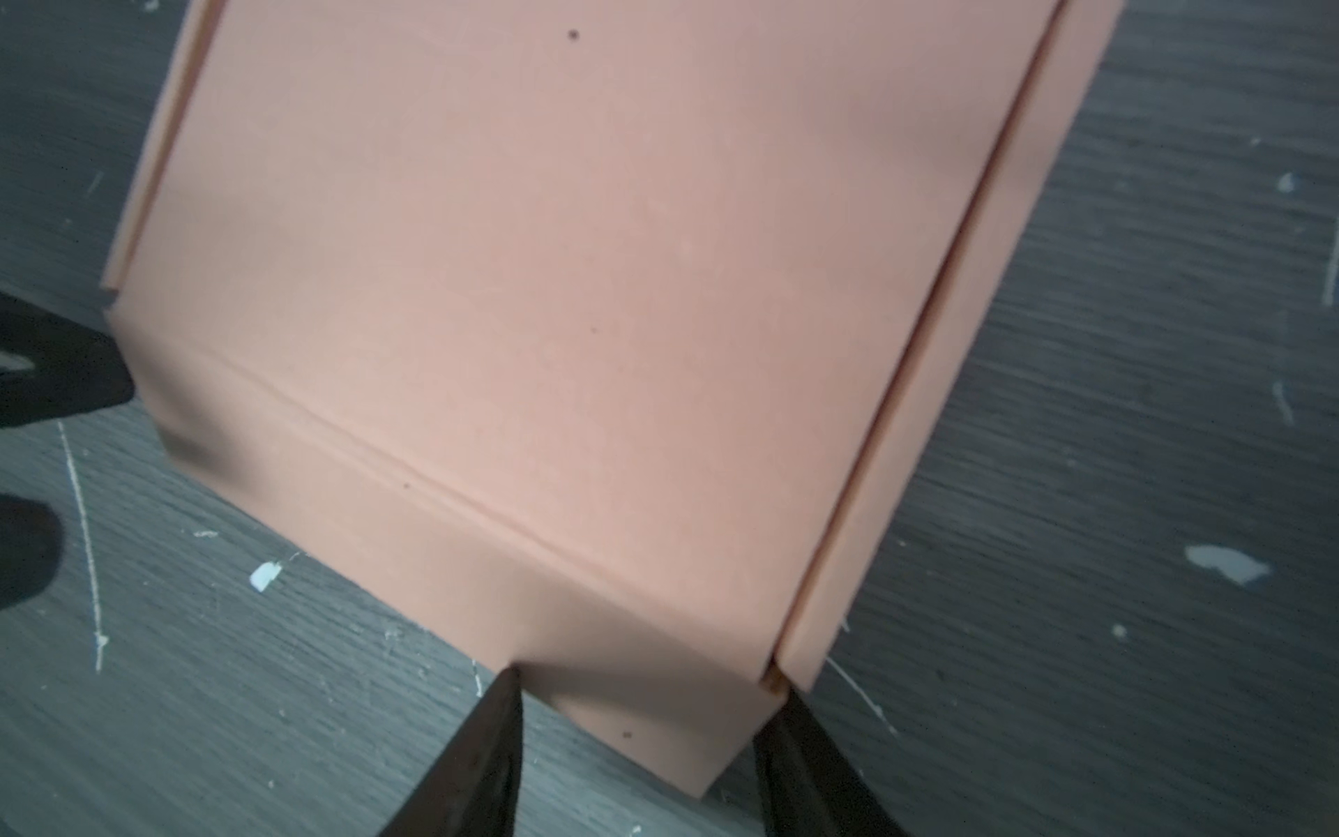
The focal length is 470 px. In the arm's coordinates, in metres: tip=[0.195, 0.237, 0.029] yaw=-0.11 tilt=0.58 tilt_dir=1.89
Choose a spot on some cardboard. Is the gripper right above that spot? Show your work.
Cardboard: at (555, 280)
Spot straight below the gripper: (633, 691)
Error right in the picture: about -0.006 m
Error up in the picture: about 0.072 m
Picture right, in the arm's axes = (cos(yaw), sin(yaw)) = (cos(-0.11), sin(-0.11)) = (0.994, -0.110)
Picture up, in the arm's axes = (-sin(yaw), cos(yaw)) = (0.110, 0.994)
Move = error right * picture right + error up * picture up = -0.006 * (0.994, -0.110) + 0.072 * (0.110, 0.994) = (0.002, 0.072) m
New position = tip + move = (0.195, 0.237) + (0.002, 0.072) = (0.197, 0.309) m
Length of the move = sqrt(0.002^2 + 0.072^2) = 0.072 m
Lined up (within 0.02 m)? 0.072 >= 0.02, so no
